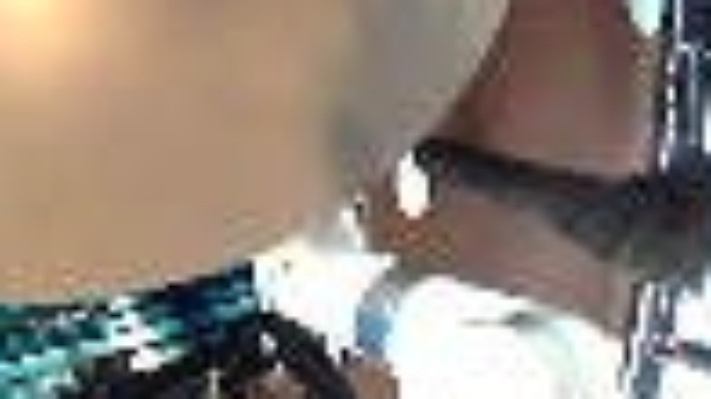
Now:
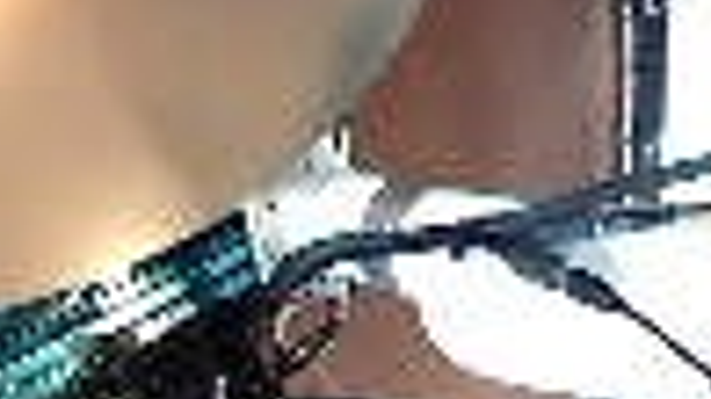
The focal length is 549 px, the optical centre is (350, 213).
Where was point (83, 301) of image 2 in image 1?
[88, 318]
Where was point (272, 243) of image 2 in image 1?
[279, 300]
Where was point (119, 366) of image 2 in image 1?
[107, 387]
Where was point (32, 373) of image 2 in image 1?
[23, 375]
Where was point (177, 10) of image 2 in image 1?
[229, 66]
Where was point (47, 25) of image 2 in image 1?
[108, 55]
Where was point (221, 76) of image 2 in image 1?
[258, 133]
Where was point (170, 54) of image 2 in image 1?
[215, 104]
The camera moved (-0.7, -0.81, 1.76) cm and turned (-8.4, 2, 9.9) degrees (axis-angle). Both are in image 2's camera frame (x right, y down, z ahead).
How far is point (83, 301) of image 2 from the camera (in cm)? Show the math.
Same point in image 1: (88, 318)
Lens distortion: too large to triangulate
Estimated depth ≈ 41.1 cm
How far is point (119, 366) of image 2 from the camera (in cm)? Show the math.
Same point in image 1: (107, 387)
Lens distortion: too large to triangulate
Estimated depth ≈ 44.0 cm
